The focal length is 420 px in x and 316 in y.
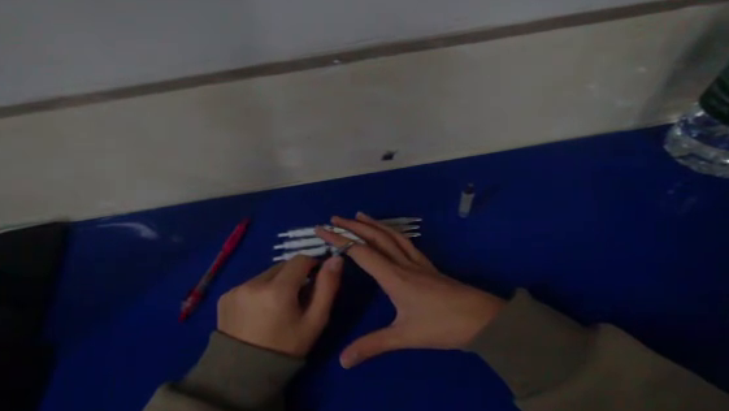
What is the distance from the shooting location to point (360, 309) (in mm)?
333

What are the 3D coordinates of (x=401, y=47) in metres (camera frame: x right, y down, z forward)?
(0.030, -0.178, 0.348)

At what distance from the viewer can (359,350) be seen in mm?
320

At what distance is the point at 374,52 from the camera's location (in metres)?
0.35

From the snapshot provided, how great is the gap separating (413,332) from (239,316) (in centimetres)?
12.6

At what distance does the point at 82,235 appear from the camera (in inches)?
18.40

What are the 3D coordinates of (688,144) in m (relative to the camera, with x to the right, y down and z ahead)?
(0.331, -0.085, 0.452)

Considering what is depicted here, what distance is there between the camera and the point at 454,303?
0.32m

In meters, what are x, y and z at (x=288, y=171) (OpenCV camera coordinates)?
(-0.088, -0.052, 0.473)

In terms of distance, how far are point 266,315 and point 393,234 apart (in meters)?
0.14

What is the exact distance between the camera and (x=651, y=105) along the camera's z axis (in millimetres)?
500

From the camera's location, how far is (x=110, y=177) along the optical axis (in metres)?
0.44

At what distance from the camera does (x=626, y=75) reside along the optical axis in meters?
0.45

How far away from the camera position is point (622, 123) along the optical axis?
51.5 centimetres
